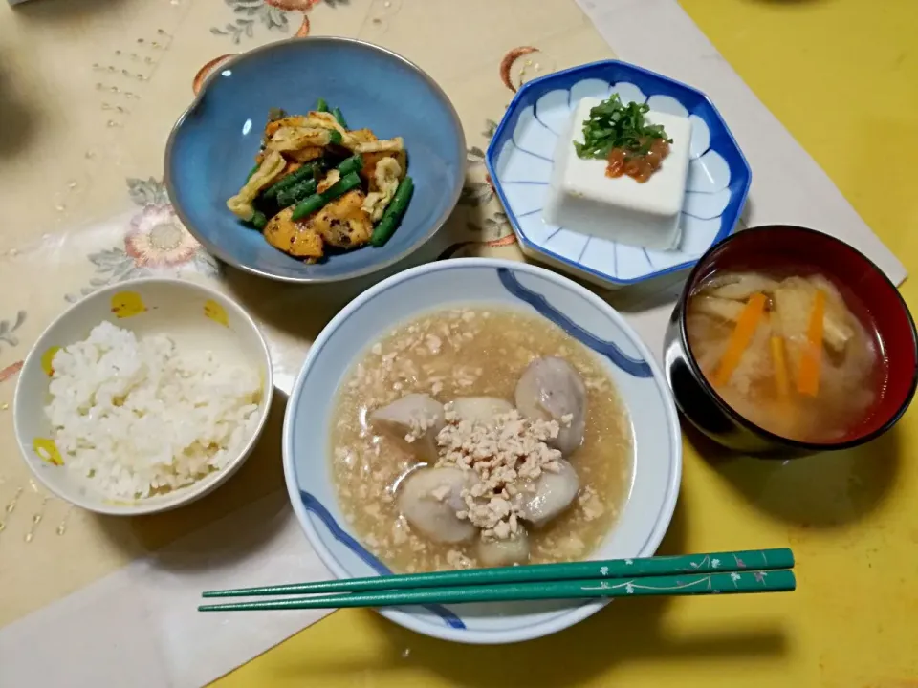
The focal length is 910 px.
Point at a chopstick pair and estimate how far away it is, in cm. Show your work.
Position in the image: (537, 582)
Endpoints: (203, 606), (791, 572)
Size in pixels = √((791 - 203)² + (606 - 572)²) = 589 px
Real size ≈ 21.9 cm
Distance = focal length × real size / size in pixels = 910 × 21.9 / 589 = 33.8 cm
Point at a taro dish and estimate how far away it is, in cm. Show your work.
Position in the image: (480, 443)
Endpoints: (331, 438), (632, 446)
Size in pixels = √((632 - 331)² + (446 - 438)²) = 301 px
Real size ≈ 12.7 cm
Distance = focal length × real size / size in pixels = 910 × 12.7 / 301 = 38.4 cm
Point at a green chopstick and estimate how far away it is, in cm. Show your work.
Position in the image: (537, 590)
Endpoints: (198, 609), (796, 580)
Size in pixels = √((796 - 198)² + (609 - 580)²) = 599 px
Real size ≈ 22.0 cm
Distance = focal length × real size / size in pixels = 910 × 22.0 / 599 = 33.4 cm
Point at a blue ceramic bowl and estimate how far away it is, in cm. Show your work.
Position in the image: (296, 89)
Endpoints: (164, 166), (460, 126)
Size in pixels = √((460 - 164)² + (166 - 126)²) = 299 px
Real size ≈ 14.9 cm
Distance = focal length × real size / size in pixels = 910 × 14.9 / 299 = 45.3 cm
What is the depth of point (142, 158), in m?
0.469
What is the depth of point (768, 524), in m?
0.403
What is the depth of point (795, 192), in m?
0.481
